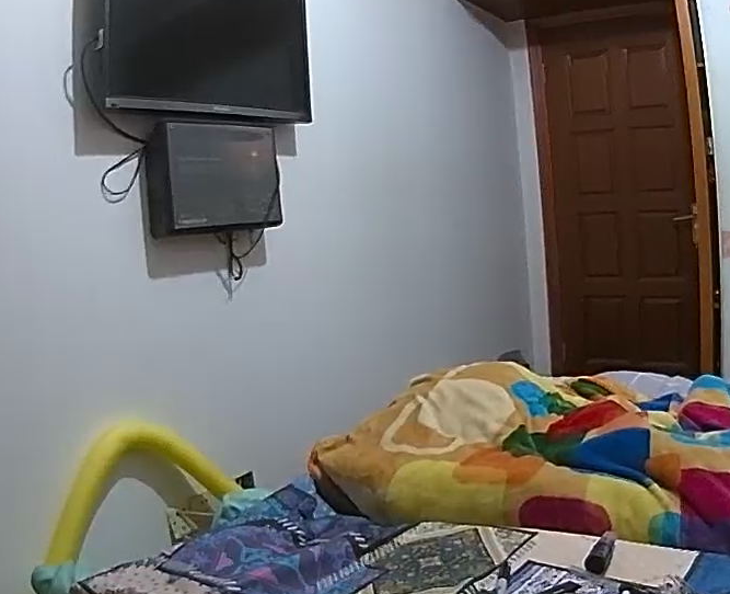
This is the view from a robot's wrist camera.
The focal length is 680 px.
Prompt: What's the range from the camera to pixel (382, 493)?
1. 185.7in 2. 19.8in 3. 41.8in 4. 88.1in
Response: 3.

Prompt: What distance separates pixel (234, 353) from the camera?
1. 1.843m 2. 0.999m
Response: 1.

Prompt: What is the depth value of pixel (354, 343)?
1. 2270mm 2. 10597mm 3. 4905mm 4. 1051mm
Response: 1.

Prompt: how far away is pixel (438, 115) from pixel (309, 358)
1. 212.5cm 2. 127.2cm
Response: 2.

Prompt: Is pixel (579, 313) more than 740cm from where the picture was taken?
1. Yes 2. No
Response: 2.

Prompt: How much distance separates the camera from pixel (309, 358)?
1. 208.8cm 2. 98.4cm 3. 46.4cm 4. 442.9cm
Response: 1.

